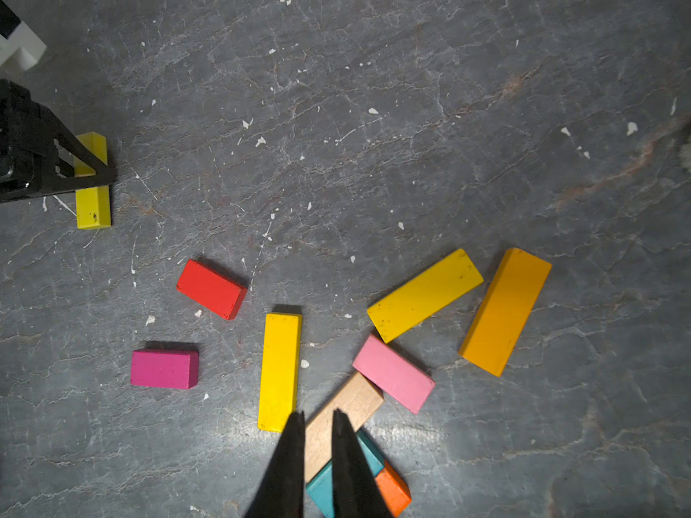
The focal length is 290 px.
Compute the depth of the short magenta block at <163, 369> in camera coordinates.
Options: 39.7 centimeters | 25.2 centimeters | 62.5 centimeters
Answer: 25.2 centimeters
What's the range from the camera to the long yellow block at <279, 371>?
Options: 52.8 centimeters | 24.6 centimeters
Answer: 24.6 centimeters
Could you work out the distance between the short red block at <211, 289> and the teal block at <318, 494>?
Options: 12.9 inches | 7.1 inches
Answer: 7.1 inches
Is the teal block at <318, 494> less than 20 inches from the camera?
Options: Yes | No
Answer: Yes
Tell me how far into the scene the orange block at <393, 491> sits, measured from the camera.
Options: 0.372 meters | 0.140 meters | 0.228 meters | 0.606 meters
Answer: 0.228 meters
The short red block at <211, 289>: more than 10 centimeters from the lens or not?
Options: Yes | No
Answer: Yes
